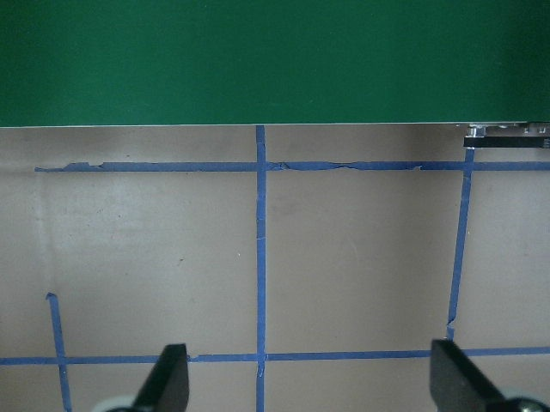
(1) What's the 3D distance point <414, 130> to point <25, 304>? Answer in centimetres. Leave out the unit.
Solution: 49.8
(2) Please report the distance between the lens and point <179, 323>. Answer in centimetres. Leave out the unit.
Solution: 48.7
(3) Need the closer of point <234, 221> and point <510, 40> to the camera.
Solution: point <510, 40>
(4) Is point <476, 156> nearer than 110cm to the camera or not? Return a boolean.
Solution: True
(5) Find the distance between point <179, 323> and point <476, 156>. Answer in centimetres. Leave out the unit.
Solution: 40.2
